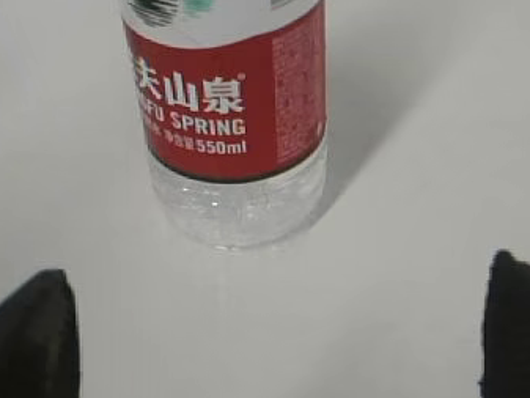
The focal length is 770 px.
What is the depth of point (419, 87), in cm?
35.4
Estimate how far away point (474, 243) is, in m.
0.276
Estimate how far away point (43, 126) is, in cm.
34.4
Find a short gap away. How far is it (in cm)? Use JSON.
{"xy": [276, 339], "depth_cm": 24.7}
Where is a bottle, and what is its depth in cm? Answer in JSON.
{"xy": [214, 41], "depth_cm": 22.3}
